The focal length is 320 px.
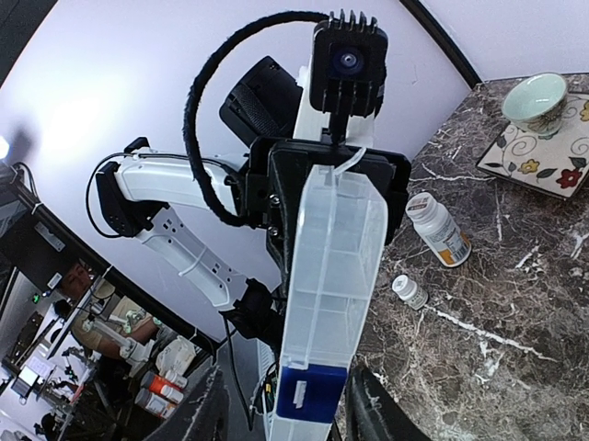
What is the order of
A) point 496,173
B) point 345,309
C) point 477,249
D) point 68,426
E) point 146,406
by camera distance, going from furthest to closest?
point 68,426
point 146,406
point 496,173
point 477,249
point 345,309

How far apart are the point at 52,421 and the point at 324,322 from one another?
3.592m

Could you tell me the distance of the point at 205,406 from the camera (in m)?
0.071

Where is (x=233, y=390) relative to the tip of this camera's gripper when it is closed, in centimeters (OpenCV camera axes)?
(-11.1, 30.4, 50.2)

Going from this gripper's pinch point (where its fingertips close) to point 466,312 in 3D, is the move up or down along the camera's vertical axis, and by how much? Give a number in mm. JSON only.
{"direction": "down", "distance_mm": 57}

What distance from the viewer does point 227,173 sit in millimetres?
319

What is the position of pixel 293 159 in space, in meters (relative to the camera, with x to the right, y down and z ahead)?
(0.004, -0.033, 0.166)

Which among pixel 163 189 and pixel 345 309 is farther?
pixel 163 189

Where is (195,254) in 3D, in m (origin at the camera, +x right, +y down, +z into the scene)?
(-0.140, 0.051, 0.475)

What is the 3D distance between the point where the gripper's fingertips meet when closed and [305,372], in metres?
0.010

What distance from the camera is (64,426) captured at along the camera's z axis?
2.105 meters

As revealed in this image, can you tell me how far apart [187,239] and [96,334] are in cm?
114.5

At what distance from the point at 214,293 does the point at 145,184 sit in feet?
0.709

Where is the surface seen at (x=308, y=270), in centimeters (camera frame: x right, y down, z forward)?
(0.6, 1.3, 8.0)

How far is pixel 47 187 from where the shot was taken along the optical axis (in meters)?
0.632

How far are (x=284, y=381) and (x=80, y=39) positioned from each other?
82.5 centimetres

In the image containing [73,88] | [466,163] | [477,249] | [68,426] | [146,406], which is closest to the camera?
[477,249]

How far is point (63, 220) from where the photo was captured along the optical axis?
65.9 cm

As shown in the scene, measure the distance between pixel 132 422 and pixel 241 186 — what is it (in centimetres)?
340.2

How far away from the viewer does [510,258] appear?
318 millimetres

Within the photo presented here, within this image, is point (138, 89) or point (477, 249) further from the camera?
point (138, 89)

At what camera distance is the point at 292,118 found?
23.9 centimetres

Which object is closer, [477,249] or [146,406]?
[477,249]

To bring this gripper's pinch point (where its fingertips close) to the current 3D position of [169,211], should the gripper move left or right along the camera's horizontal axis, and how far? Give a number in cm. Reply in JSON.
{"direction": "left", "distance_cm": 17.8}

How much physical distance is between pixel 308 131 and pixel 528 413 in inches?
11.97

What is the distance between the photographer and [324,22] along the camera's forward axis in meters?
0.129

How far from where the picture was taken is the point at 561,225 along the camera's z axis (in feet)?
0.899
